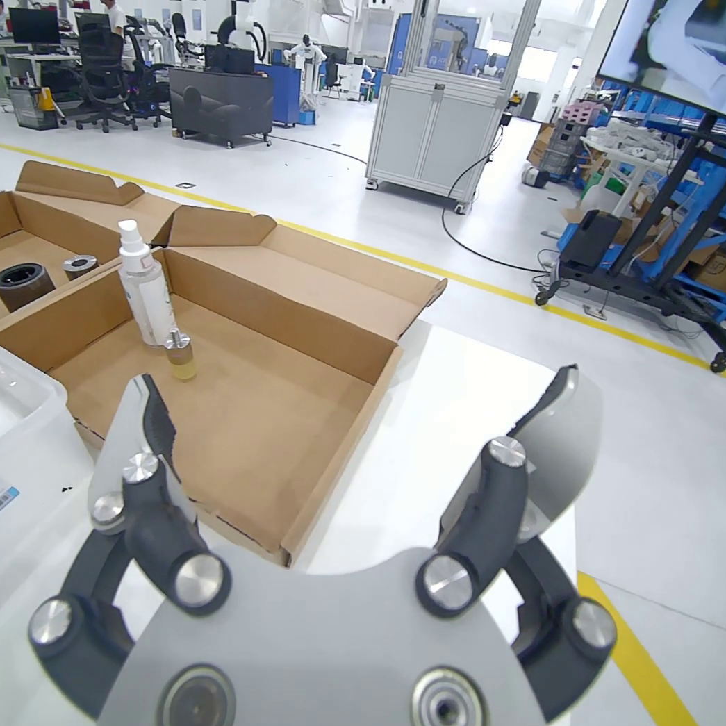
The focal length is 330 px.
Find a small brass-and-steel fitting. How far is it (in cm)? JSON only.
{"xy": [181, 358], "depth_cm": 33.7}
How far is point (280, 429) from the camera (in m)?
0.327
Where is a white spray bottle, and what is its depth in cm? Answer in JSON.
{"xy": [143, 292], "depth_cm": 33.1}
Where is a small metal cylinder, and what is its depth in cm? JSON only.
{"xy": [80, 266], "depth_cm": 39.1}
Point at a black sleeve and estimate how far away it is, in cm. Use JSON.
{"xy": [22, 285], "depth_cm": 32.8}
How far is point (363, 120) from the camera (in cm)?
576.0
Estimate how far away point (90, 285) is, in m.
0.347
